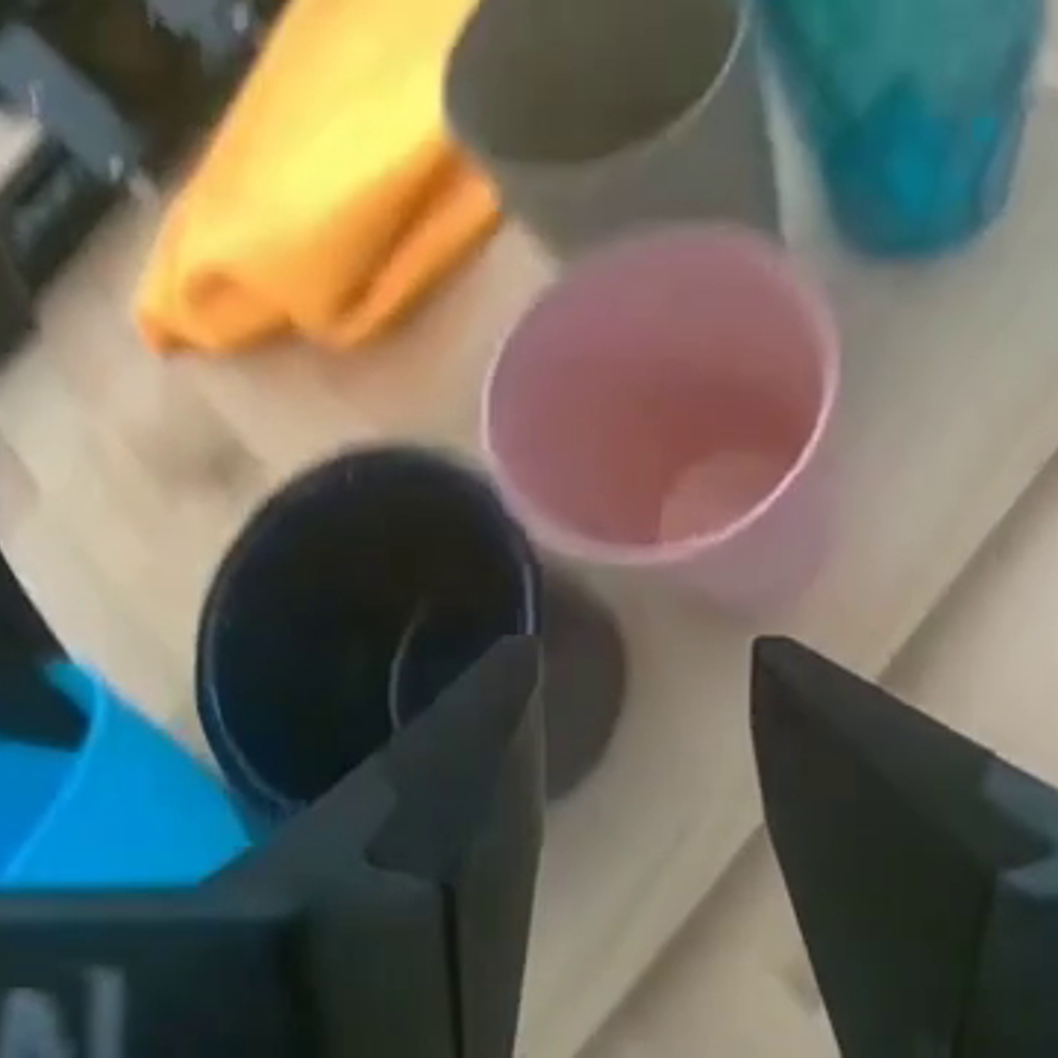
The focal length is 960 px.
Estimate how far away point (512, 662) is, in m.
0.095
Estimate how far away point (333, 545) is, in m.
0.289
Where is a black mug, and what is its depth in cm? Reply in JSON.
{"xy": [380, 574], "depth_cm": 31.2}
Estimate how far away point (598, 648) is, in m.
0.321
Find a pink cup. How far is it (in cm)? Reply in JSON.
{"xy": [662, 392], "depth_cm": 28.4}
